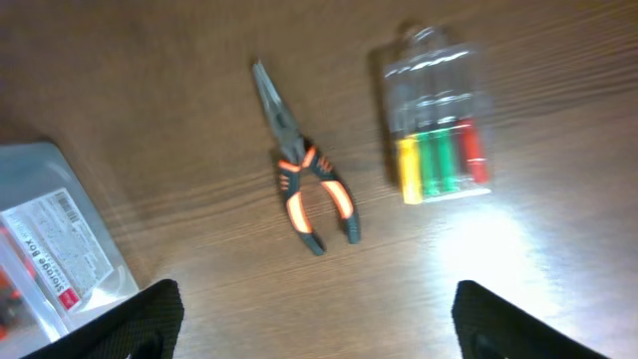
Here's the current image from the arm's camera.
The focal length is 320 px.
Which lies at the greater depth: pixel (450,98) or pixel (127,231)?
pixel (127,231)
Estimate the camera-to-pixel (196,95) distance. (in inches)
10.2
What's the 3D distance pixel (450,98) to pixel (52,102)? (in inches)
12.7
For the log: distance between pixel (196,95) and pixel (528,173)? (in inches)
11.2
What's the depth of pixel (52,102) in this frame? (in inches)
10.4
